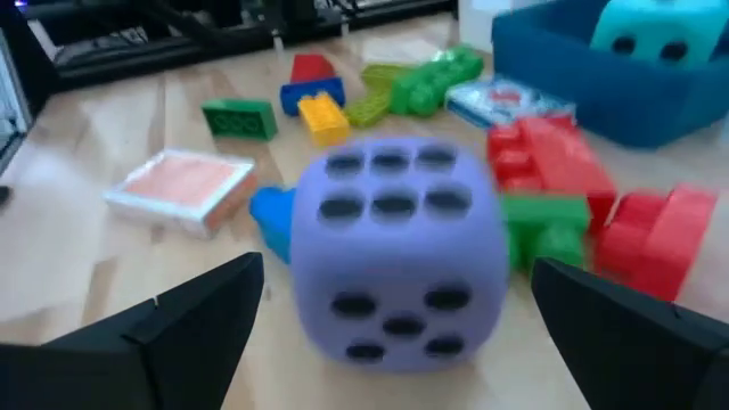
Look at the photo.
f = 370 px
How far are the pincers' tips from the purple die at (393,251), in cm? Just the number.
0.8
